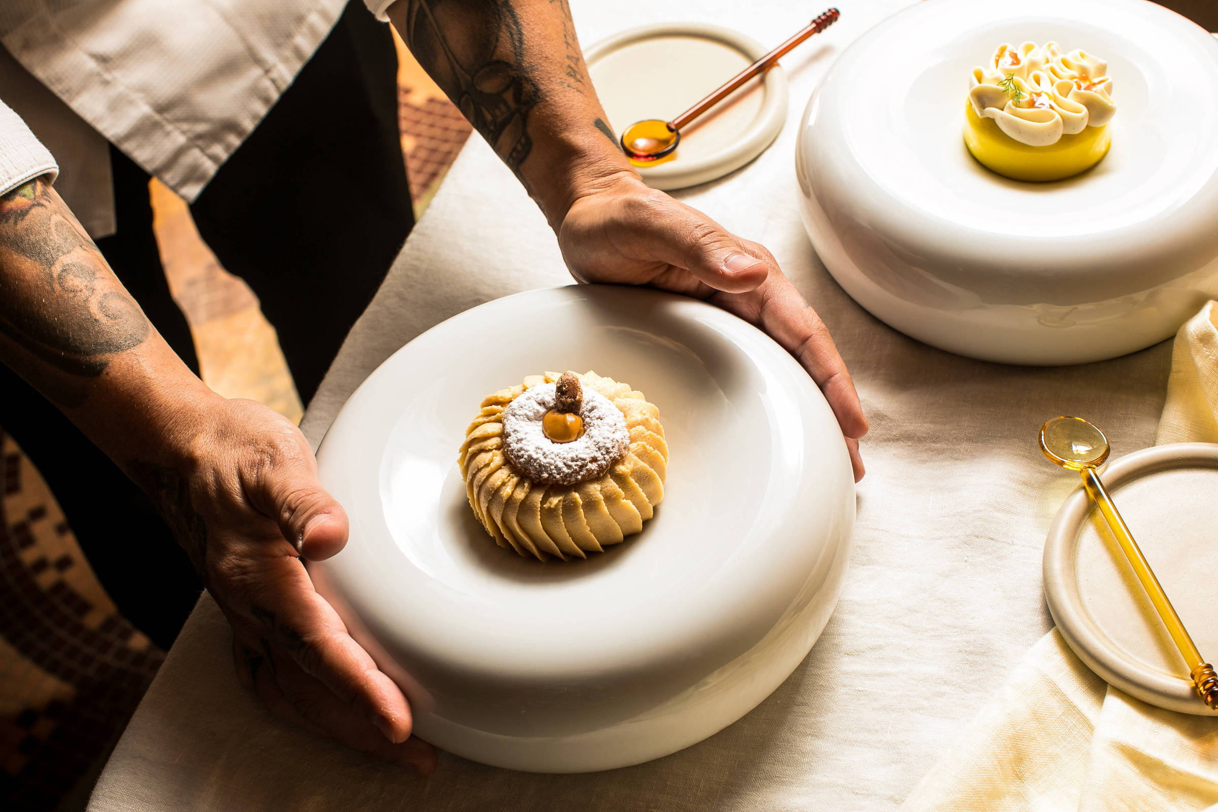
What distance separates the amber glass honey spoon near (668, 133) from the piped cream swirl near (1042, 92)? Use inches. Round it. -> 9 inches
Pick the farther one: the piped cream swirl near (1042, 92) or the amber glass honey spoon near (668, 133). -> the amber glass honey spoon
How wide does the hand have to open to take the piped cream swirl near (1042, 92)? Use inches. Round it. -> 3 inches
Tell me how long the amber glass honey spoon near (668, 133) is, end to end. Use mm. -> 158 millimeters
